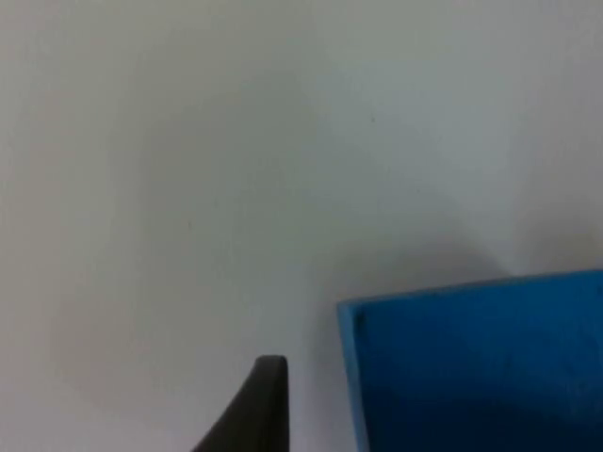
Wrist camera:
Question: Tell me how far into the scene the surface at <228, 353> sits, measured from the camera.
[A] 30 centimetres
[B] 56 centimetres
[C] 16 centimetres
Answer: C

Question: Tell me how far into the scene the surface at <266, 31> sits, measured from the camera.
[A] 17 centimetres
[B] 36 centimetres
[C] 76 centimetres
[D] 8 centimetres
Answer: A

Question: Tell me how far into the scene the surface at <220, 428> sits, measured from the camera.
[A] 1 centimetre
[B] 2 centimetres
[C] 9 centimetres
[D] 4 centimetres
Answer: C

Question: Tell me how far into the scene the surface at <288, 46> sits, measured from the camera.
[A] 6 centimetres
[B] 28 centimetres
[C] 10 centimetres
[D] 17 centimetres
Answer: D

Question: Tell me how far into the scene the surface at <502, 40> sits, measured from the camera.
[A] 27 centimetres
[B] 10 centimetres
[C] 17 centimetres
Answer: C

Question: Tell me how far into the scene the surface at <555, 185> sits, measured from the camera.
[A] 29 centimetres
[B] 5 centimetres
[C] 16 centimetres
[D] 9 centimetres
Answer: C

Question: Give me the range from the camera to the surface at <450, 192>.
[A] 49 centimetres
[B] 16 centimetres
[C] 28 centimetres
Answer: B

